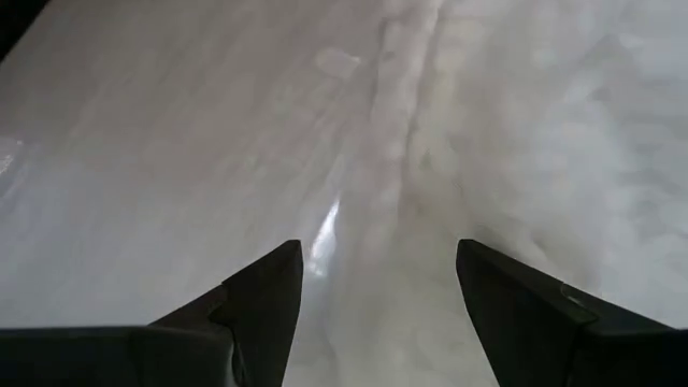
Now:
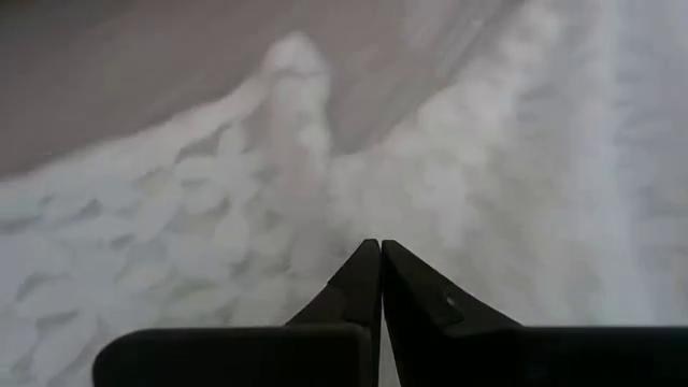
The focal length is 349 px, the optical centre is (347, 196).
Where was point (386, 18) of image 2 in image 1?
out of view
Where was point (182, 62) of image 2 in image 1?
out of view
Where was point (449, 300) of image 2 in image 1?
on the gripper
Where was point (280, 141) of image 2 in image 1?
out of view
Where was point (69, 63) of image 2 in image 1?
out of view
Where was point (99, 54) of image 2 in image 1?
out of view
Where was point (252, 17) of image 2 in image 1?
out of view
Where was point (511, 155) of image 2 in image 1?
out of view
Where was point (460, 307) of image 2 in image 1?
on the gripper
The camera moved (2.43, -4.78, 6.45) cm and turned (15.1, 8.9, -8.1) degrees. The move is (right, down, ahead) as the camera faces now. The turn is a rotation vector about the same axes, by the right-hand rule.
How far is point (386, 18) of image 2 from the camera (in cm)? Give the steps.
Match in image 1: out of view, so can't triangulate
Depth by eye: about 18.7 cm
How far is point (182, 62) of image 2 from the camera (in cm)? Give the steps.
Match in image 1: out of view, so can't triangulate
Depth by eye: about 15.9 cm
